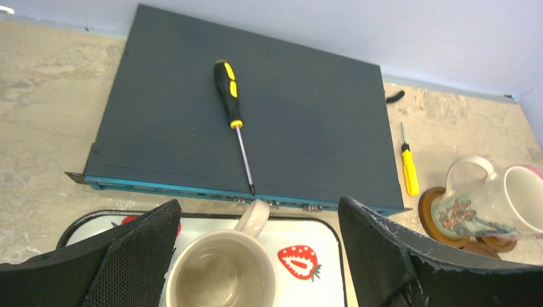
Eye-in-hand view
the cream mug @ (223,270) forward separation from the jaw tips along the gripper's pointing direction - 2 inches
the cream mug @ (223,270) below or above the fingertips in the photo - below
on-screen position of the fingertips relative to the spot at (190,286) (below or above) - above
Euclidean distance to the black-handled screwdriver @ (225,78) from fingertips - 11 inches
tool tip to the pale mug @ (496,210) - 15 inches
